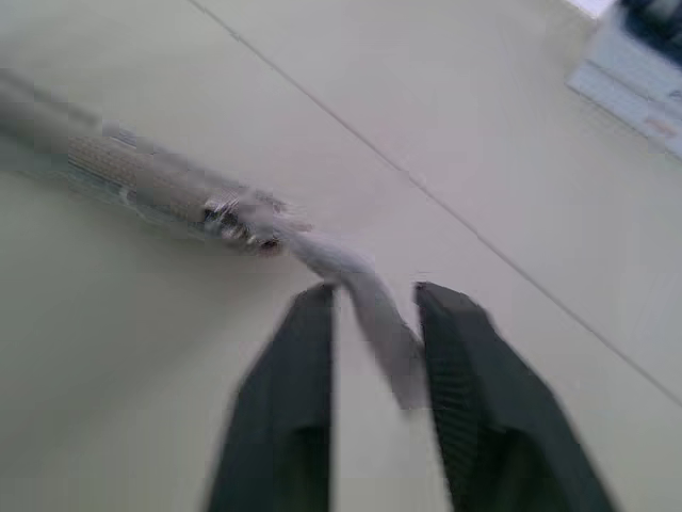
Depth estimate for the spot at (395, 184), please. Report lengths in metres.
The depth is 0.289 metres.
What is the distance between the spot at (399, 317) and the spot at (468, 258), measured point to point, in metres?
Around 0.192 metres, point to point.
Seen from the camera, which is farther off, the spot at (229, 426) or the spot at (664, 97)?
The spot at (664, 97) is further.
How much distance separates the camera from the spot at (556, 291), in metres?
Approximately 0.278 metres.
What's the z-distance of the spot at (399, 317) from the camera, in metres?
Approximately 0.093 metres.
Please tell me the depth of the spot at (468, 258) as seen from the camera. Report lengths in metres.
The camera is 0.271 metres from the spot at (468, 258).
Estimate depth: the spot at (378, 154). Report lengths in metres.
Roughly 0.300 metres from the viewpoint.
